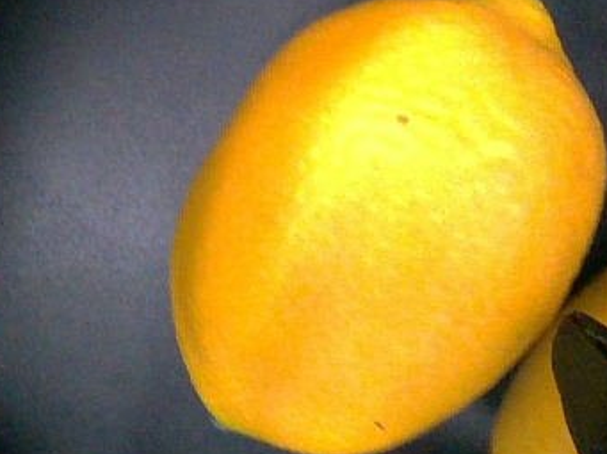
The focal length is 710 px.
breadth of the small yellow fruit near x=390, y=209: 7.2 cm.
range to the small yellow fruit near x=390, y=209: 9.8 cm.
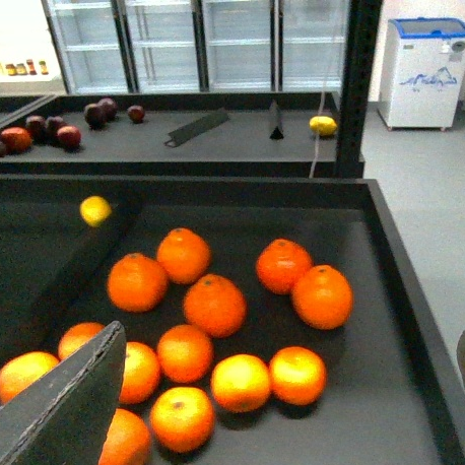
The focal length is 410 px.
breadth of the lemon near x=93, y=208: 6.5 cm.
range to the lemon near x=93, y=208: 90.0 cm.
